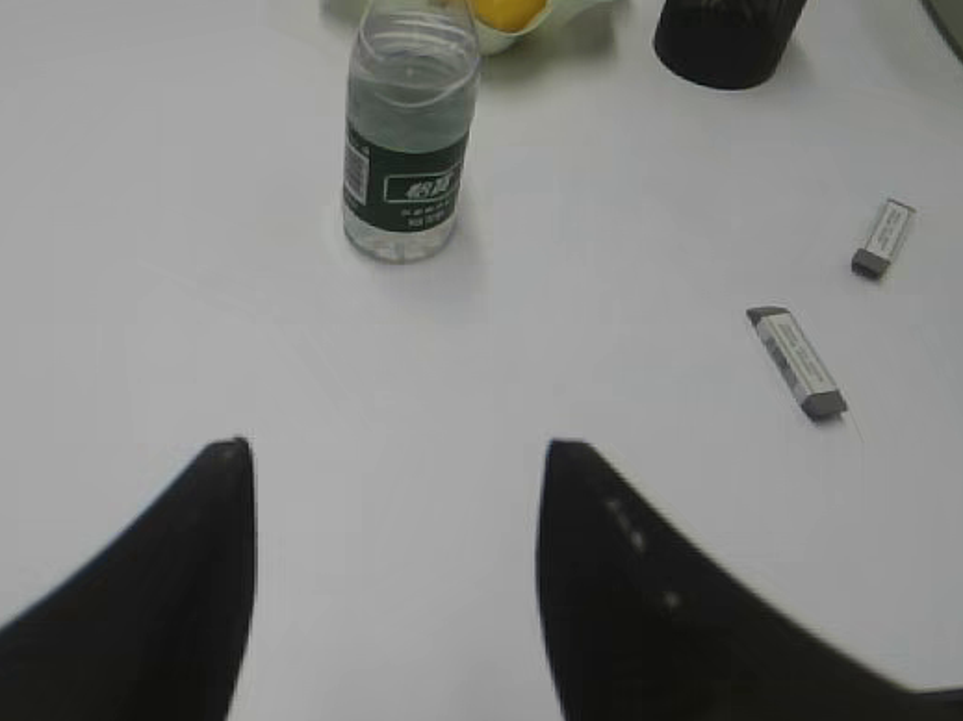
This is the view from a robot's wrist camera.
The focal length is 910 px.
[request] How deep is the bottle relative to the fingertips, in the gripper's pointing direction? (in cm) Round it. Format: JSON
[reply] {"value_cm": 28}
[request] From the wrist camera view, is the bottle on the gripper's left side? Format: JSON
[reply] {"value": false}
